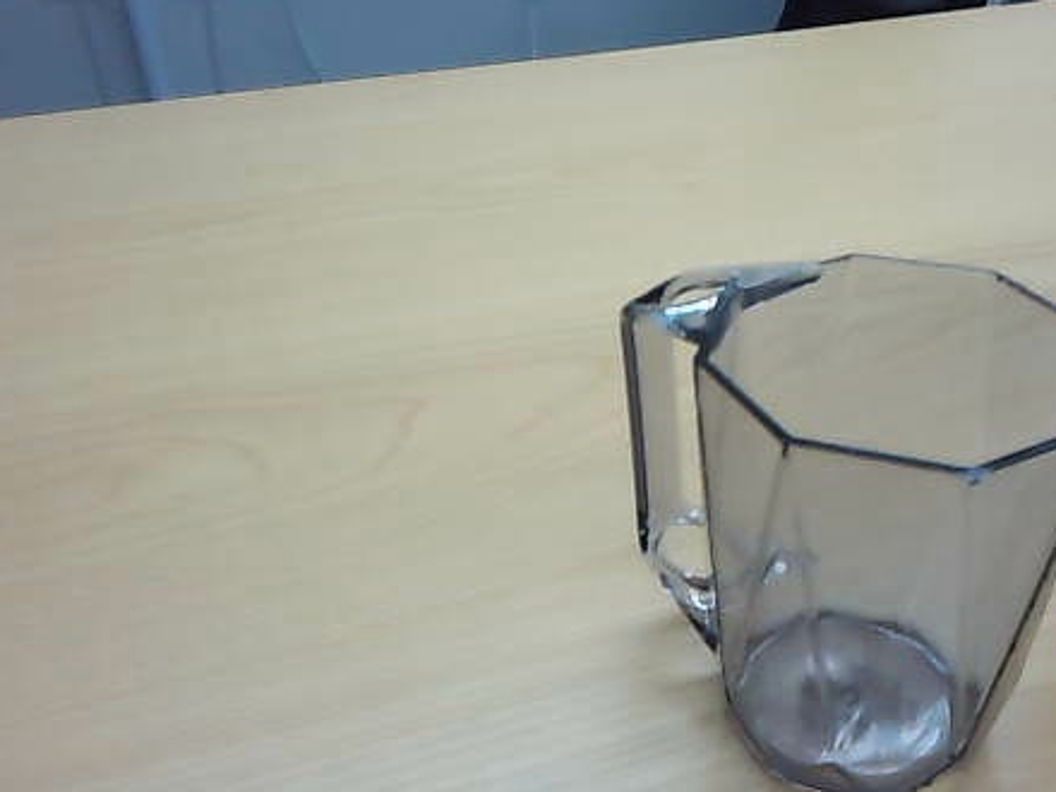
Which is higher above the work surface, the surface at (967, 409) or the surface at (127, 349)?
The surface at (967, 409)

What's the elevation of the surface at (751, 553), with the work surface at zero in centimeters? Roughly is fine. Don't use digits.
Seven centimetres

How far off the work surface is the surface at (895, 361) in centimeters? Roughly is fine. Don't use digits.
Eight centimetres

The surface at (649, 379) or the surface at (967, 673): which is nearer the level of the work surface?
The surface at (967, 673)

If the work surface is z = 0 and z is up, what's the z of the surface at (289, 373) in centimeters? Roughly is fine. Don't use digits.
Zero centimetres

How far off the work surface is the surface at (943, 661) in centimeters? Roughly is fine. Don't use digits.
Five centimetres

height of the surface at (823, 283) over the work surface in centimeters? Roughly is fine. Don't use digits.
Ten centimetres

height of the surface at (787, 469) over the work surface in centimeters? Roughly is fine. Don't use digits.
Ten centimetres

